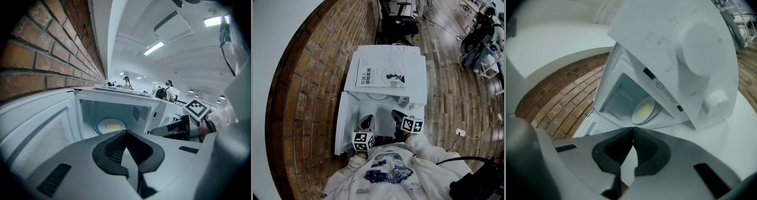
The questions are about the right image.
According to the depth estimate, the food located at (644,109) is 0.30 meters from the camera.
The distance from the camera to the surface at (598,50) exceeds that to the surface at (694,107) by 0.50 meters.
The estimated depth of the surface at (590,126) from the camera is 0.27 meters.
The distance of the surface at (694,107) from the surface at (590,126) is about 0.37 meters.
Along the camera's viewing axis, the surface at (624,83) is 0.46 meters out.
